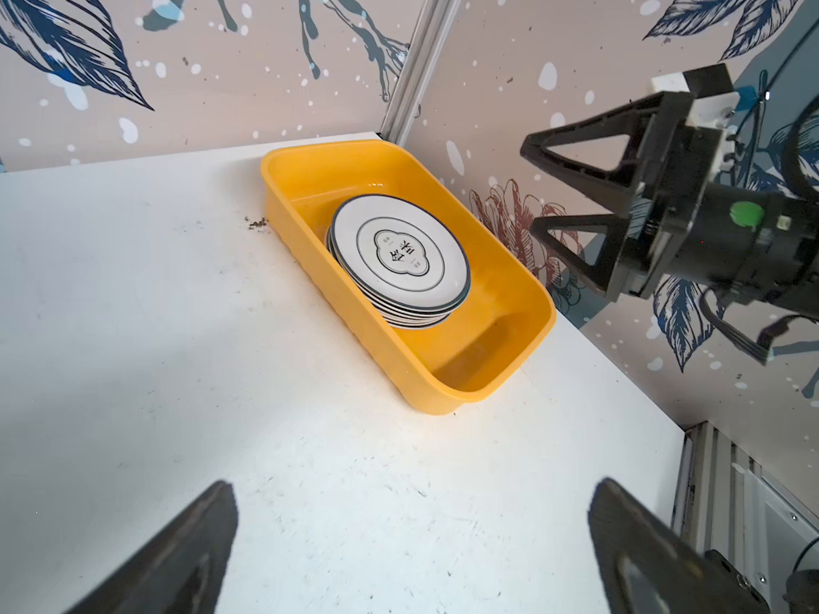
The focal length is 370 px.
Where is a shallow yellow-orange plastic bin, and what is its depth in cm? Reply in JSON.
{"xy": [452, 363], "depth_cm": 43.7}
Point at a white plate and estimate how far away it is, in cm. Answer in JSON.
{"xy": [397, 248], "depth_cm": 45.9}
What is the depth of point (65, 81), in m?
0.37
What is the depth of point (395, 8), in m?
0.58
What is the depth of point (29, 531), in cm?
22.4
